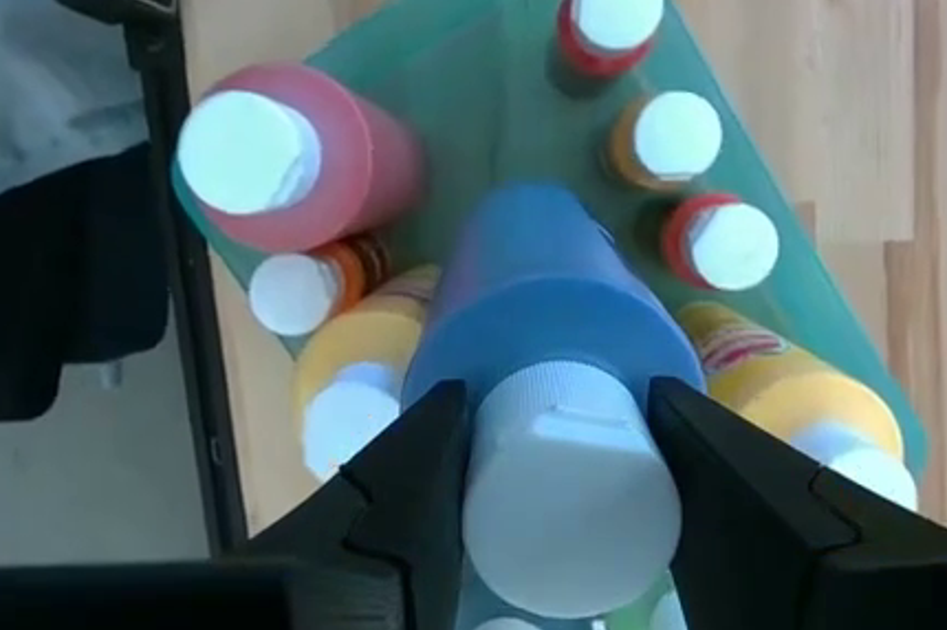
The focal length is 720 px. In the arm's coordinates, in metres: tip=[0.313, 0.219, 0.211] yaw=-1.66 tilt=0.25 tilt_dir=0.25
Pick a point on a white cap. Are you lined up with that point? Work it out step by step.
White cap: at (569, 485)
Going straight down, the gripper lands at: (574, 414)
Error right in the picture ≈ -0.001 m
Error up in the picture ≈ -0.002 m
Picture right, in the arm's axes = (cos(yaw), sin(yaw)) = (cos(-1.66), sin(-1.66)) = (-0.089, -0.996)
Picture up, in the arm's axes = (-sin(yaw), cos(yaw)) = (0.996, -0.089)
Move = error right × picture right + error up × picture up = -0.001 × (-0.089, -0.996) + (-0.002) × (0.996, -0.089) = (-0.002, 0.001) m
Target = tip + move = (0.313, 0.219) + (-0.002, 0.001) = (0.311, 0.220) m
Distance to move = √((-0.002)² + 0.001²) = 0.002 m
Lined up (within 0.02 m)? 0.002 < 0.02, so yes
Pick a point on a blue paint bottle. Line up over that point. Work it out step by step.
Blue paint bottle: at (556, 333)
Going straight down, the gripper lands at: (574, 414)
Error right in the picture ≈ -0.003 m
Error up in the picture ≈ 0.013 m
Picture right, in the arm's axes = (cos(yaw), sin(yaw)) = (cos(-1.66), sin(-1.66)) = (-0.089, -0.996)
Picture up, in the arm's axes = (-sin(yaw), cos(yaw)) = (0.996, -0.089)
Move = error right × picture right + error up × picture up = -0.003 × (-0.089, -0.996) + 0.013 × (0.996, -0.089) = (0.013, 0.002) m
Target = tip + move = (0.313, 0.219) + (0.013, 0.002) = (0.326, 0.221) m
Distance to move = √(0.013² + 0.002²) = 0.013 m
Lined up before moving (within 0.02 m)? 0.013 < 0.02, so yes
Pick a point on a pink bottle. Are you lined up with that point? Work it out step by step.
Pink bottle: at (300, 159)
Going straight down, the gripper lands at: (574, 414)
Error right in the picture ≈ -0.062 m
Error up in the picture ≈ 0.043 m
Picture right, in the arm's axes = (cos(yaw), sin(yaw)) = (cos(-1.66), sin(-1.66)) = (-0.089, -0.996)
Picture up, in the arm's axes = (-sin(yaw), cos(yaw)) = (0.996, -0.089)
Move = error right × picture right + error up × picture up = -0.062 × (-0.089, -0.996) + 0.043 × (0.996, -0.089) = (0.048, 0.058) m
Target = tip + move = (0.313, 0.219) + (0.048, 0.058) = (0.361, 0.277) m
Distance to move = √(0.048² + 0.058²) = 0.075 m
Lined up (within 0.02 m)? 0.075 ≥ 0.02, so no
